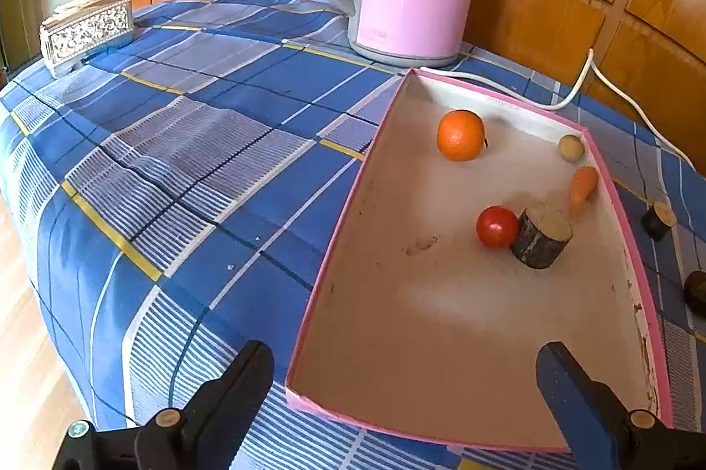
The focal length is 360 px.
which nearer the dark cut cylinder @ (542, 235) vs the beige ball @ (570, 147): the dark cut cylinder
which nearer the small carrot @ (582, 182) vs the pink-rimmed tray @ (646, 306): the pink-rimmed tray
estimated depth of the red tomato @ (497, 226): 19.9 centimeters
